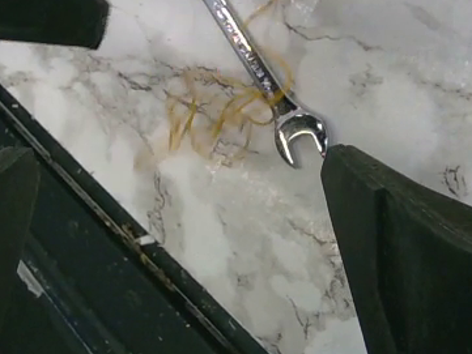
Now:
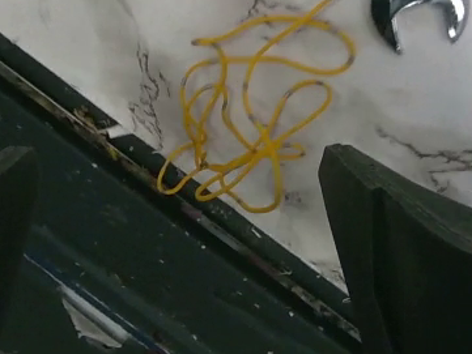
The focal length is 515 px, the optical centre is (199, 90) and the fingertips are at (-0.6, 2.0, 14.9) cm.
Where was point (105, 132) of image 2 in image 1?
[138, 240]
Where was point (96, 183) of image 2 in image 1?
[125, 273]
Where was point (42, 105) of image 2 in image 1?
[99, 216]
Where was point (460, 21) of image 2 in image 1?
[326, 145]
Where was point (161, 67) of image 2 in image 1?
[166, 186]
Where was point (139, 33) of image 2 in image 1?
[156, 165]
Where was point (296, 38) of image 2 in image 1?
[240, 163]
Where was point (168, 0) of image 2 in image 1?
[172, 144]
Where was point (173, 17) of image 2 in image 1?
[174, 154]
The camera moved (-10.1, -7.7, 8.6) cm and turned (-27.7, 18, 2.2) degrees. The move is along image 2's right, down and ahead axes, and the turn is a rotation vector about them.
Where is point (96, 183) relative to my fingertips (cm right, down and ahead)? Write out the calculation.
Match in image 1: (125, 273)
Lens distortion: small
Corrected for the turn = (125, 273) rotated by (27.7, -18, -2.2) degrees = (-45, 25)
Parallax in y = 25 − 183 = -158 px
Pixels from centre = 25 − 90 = -65 px
Depth = (focal length × move down − pixels from centre × move ahead) / parallax = (515 × (-7.7) − (-65) × 8.6) / (-158) = (-3965.5 − (-559)) / (-158) = -3406.5 / (-158) = 21.6 cm
Right of the camera = (x − centre x) × depth / focal length = (96 − 199) × 21.6 / 515 = -4.3 cm
Down from the camera = (y − centre y) × depth / focal length = (183 − 90) × 21.6 / 515 = 3.9 cm
Offset = (right, down, depth) − fingertips = (-4.3, 3.9, 21.6) − (-0.6, 2.0, 14.9) = (-3.7, 1.9, 6.7) cm
Would closing now pinch that exact spot? no
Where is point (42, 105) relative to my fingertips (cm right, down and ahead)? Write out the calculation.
Match in image 1: (99, 216)
Lens distortion: small
Corrected for the turn = (99, 216) rotated by (27.7, -18, -2.2) degrees = (-88, -33)
Parallax in y = -33 − 105 = -138 px
Pixels from centre = -33 − 90 = -123 px
Depth = (focal length × move down − pixels from centre × move ahead) / parallax = (515 × (-7.7) − (-123) × 8.6) / (-138) = (-3965.5 − (-1057.8)) / (-138) = -2907.7 / (-138) = 21.1 cm
Right of the camera = (x − centre x) × depth / focal length = (42 − 199) × 21.1 / 515 = -6.4 cm
Down from the camera = (y − centre y) × depth / focal length = (105 − 90) × 21.1 / 515 = 0.6 cm
Offset = (right, down, depth) − fingertips = (-6.4, 0.6, 21.1) − (-0.6, 2.0, 14.9) = (-5.8, -1.4, 6.2) cm
Would closing now pinch that exact spot? no
